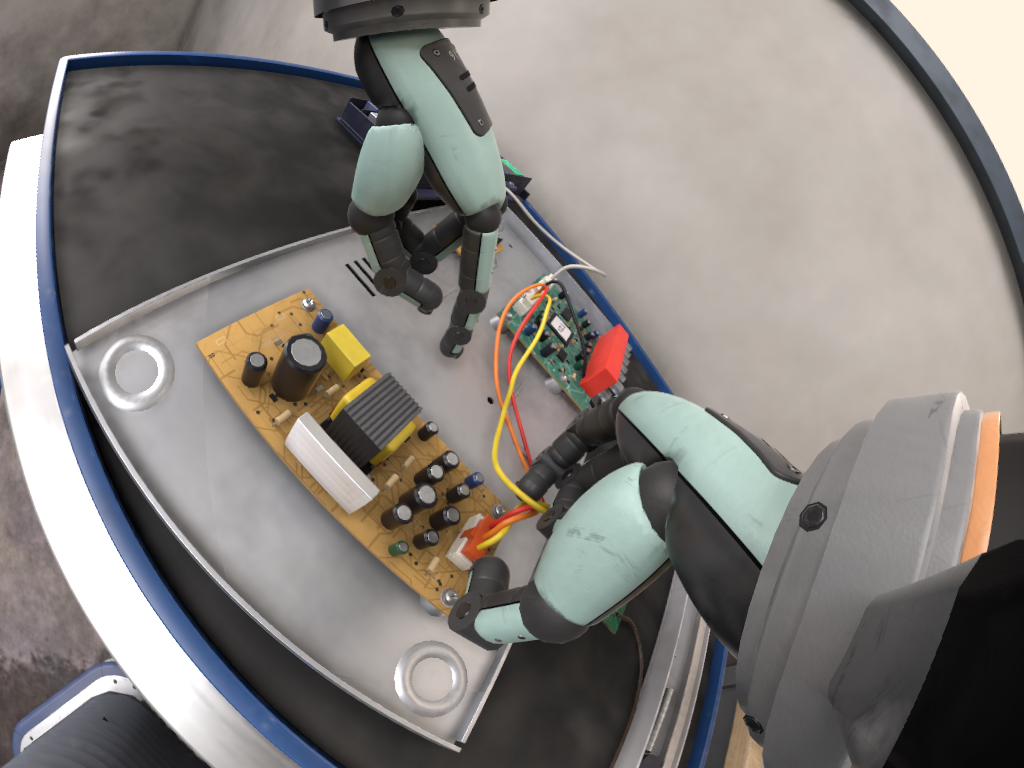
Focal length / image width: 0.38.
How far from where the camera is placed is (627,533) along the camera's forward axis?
70 mm

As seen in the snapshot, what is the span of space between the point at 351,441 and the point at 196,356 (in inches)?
2.85

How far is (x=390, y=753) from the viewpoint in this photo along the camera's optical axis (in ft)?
0.296

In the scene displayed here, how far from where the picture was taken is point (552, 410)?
257 mm

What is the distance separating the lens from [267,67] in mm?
230

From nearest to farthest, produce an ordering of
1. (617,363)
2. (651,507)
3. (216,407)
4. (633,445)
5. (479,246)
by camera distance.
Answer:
(651,507) < (633,445) < (216,407) < (479,246) < (617,363)

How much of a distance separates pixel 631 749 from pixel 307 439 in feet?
0.735

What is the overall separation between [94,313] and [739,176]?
524 millimetres

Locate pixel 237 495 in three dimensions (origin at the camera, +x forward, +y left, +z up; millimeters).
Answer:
(106, 92, -37)

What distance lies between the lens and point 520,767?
113mm

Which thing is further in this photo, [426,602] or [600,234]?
[600,234]

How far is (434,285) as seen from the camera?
163mm

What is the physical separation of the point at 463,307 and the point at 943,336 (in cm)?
54.9

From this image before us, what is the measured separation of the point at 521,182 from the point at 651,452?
35.1 cm

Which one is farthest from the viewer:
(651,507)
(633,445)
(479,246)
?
(479,246)

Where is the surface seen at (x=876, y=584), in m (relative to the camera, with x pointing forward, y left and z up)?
(0.022, -0.034, -0.019)

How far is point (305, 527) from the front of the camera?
0.386ft

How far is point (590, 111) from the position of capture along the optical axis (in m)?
0.387

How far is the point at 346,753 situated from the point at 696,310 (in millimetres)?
483

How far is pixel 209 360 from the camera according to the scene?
0.110 metres

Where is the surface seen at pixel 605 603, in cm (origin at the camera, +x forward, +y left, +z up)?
(7.3, -2.0, -4.7)

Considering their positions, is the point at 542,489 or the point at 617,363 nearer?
the point at 542,489

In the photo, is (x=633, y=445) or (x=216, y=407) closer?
(x=633, y=445)
